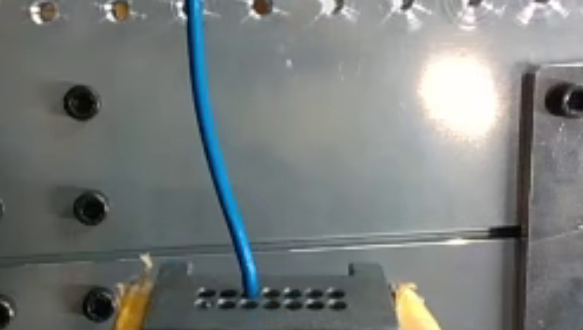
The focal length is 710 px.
depth from camera for the spot at x=27, y=89
Answer:
200 millimetres
The spot at x=420, y=269 is how far from the camera?
Answer:
221 millimetres
Depth check: which is nearer the camera, the spot at x=268, y=91 or the spot at x=250, y=324?
Answer:
the spot at x=250, y=324
Estimate the real-world distance between the spot at x=86, y=160 and the spot at x=325, y=81.
Answer:
73 millimetres
Give an estimate of the distance between the spot at x=20, y=181 and the spot at x=27, y=89.
Answer:
27 millimetres
Where along the depth axis is the spot at x=20, y=181, counting from the camera?
Answer:
204 millimetres
Depth reading at the spot at x=86, y=160?
Answer:
205 millimetres
